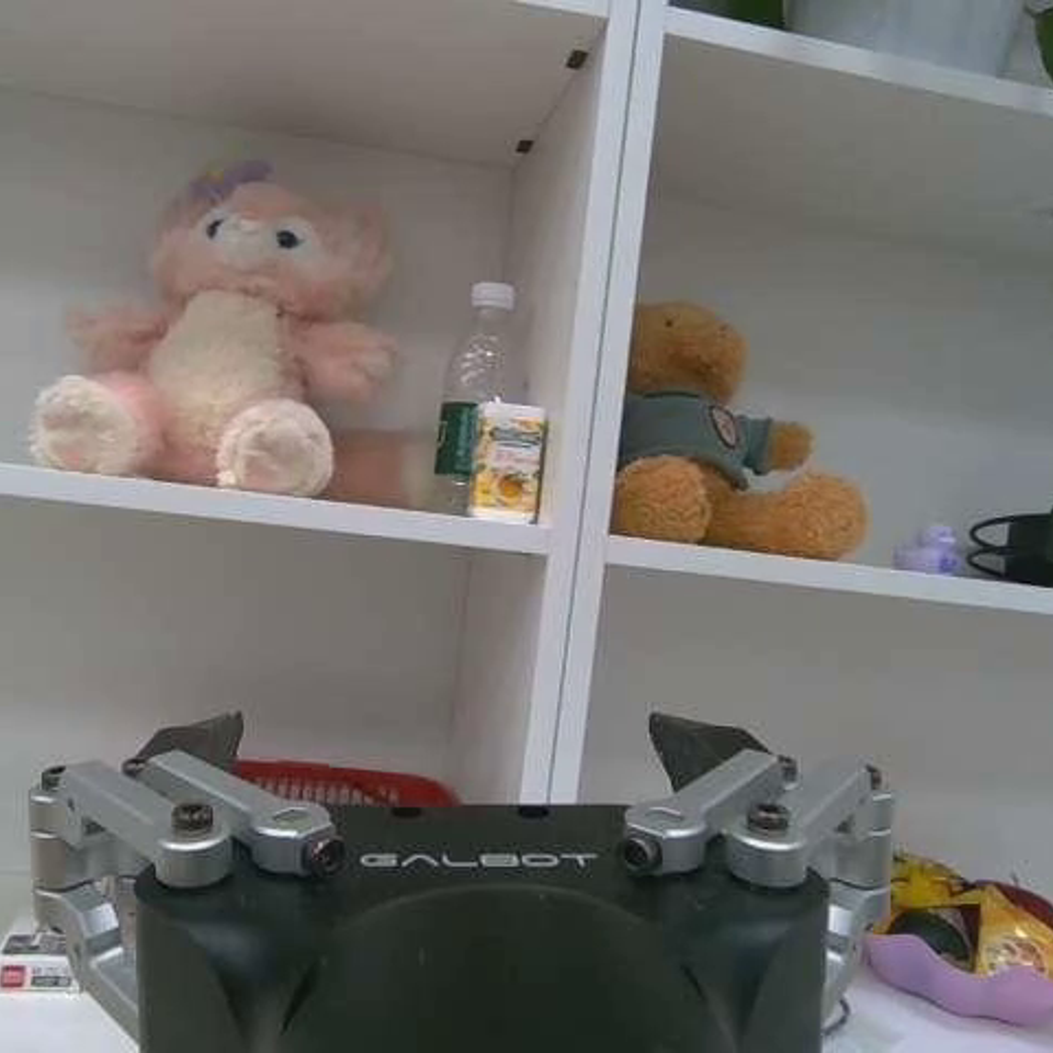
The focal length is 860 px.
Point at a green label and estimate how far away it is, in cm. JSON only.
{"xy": [457, 415], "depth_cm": 63.2}
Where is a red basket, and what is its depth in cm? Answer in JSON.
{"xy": [321, 784], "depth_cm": 75.6}
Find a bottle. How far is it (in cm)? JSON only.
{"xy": [477, 374], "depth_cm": 63.7}
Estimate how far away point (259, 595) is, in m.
0.761
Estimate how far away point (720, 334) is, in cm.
68.9
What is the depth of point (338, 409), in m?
0.740
